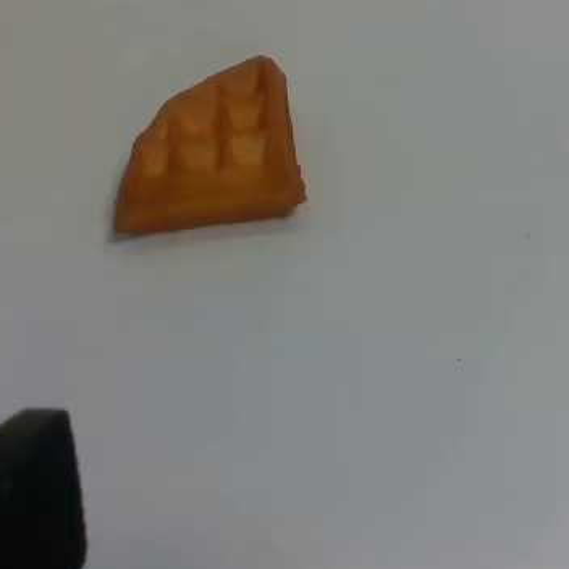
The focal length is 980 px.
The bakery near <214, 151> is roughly 74mm across.
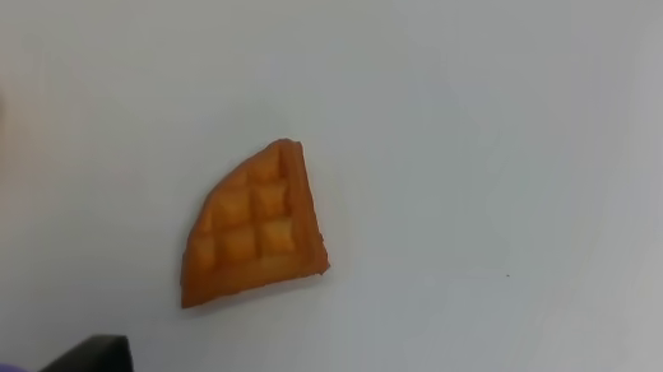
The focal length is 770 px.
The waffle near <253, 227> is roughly 72mm across.
